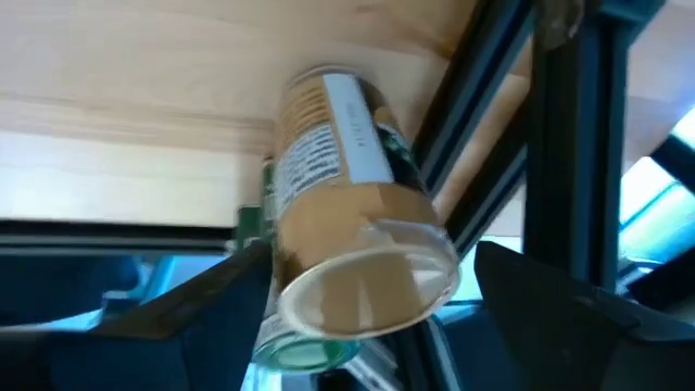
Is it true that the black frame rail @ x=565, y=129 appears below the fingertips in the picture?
No.
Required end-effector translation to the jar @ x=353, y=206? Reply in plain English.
Looks like 0.008 m to the left, 0.014 m up and 0.004 m forward.
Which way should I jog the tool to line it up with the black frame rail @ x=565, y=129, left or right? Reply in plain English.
The answer is right.
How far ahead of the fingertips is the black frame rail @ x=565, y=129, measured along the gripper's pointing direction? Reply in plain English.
The black frame rail @ x=565, y=129: 0.016 m.
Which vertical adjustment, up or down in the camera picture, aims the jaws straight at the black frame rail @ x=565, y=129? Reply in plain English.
The gripper should go up.
